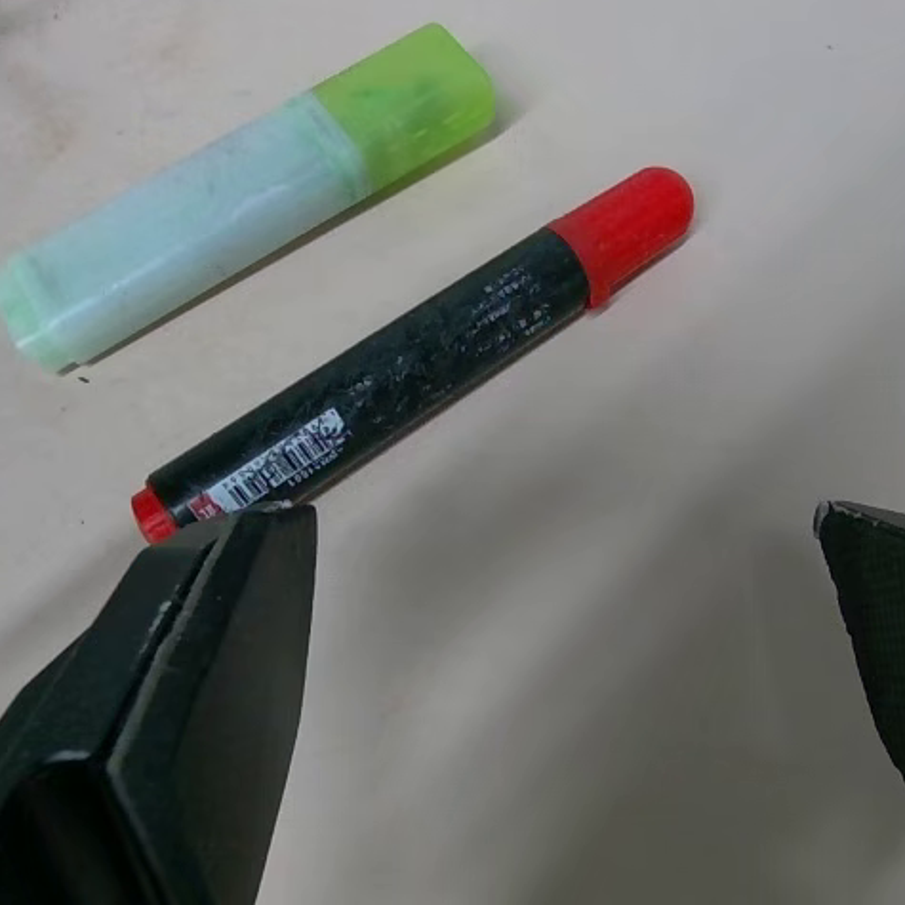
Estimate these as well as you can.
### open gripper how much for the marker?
Roughly 1.7 cm.

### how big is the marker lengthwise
Roughly 11.4 cm.

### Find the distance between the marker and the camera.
Roughly 12.7 cm.

